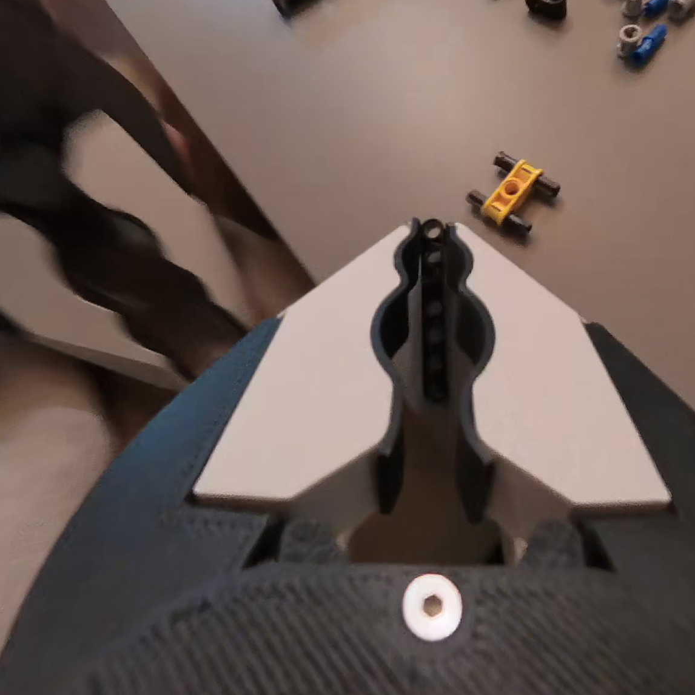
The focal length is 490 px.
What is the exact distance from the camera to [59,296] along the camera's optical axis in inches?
7.43

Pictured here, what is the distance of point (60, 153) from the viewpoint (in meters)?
0.184

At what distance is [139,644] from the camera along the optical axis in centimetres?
5.7

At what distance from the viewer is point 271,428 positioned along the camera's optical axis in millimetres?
79

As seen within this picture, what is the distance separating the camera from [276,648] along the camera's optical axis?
2.13 inches

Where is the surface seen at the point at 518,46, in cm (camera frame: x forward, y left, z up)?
(15.7, -6.3, 11.2)

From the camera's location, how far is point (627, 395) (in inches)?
2.91

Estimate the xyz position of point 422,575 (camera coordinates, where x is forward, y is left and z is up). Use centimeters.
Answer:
(5.7, -0.9, -2.4)

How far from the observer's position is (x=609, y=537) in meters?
0.060

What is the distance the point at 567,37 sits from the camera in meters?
0.150

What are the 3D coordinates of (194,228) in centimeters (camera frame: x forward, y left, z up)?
(19.5, 5.6, 4.7)

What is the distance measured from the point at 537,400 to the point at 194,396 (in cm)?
5.5

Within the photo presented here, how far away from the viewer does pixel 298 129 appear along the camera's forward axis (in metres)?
0.188
